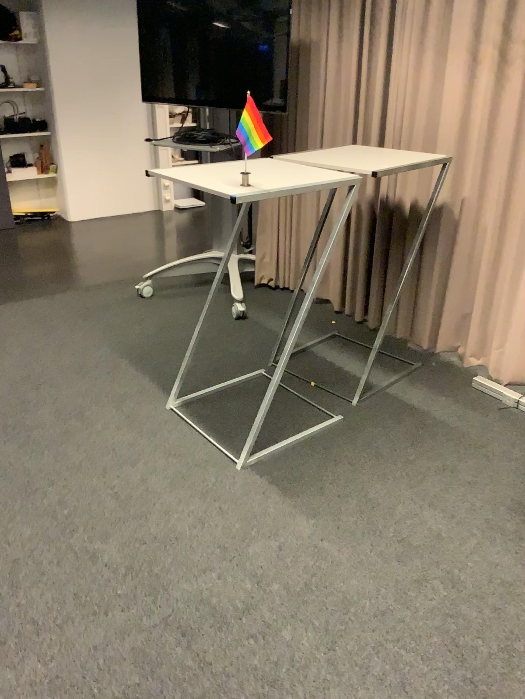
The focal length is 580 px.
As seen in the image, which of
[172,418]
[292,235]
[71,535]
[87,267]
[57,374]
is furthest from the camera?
[87,267]

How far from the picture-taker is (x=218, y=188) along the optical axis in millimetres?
2041

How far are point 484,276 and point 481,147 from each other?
0.61 m

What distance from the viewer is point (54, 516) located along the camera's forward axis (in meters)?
2.10

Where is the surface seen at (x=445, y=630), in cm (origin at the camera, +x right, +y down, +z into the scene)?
(53, 83, 168)

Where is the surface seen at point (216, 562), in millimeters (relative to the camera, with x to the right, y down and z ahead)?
(-148, 720, 1900)

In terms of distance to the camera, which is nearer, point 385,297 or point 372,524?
point 372,524

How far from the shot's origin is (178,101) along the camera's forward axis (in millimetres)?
3668

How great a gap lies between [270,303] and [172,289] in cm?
73

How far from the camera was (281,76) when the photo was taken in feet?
11.3

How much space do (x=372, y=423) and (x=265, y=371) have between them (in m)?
0.57

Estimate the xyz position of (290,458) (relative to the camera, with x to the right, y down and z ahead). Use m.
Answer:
(0.12, 0.49, 2.42)

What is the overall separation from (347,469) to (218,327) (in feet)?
4.96

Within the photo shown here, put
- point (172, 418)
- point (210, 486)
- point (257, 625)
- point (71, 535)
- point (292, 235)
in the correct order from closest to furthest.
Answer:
point (257, 625) < point (71, 535) < point (210, 486) < point (172, 418) < point (292, 235)

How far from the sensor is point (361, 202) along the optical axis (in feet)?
10.9

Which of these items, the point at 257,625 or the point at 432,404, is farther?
the point at 432,404

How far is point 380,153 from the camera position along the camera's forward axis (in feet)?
9.00

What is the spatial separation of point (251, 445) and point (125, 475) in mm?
531

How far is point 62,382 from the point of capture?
296 centimetres

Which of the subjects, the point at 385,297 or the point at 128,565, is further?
the point at 385,297

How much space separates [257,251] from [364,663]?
3068 mm

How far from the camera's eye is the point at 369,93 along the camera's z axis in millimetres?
3195

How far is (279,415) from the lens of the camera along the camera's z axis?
8.87ft
